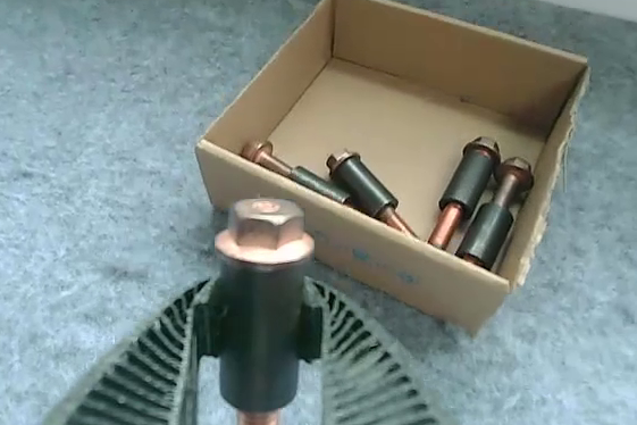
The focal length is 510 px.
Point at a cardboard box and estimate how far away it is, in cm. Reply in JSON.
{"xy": [393, 82], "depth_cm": 33.6}
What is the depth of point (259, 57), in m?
0.36
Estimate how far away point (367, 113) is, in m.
0.32
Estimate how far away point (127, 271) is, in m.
0.26
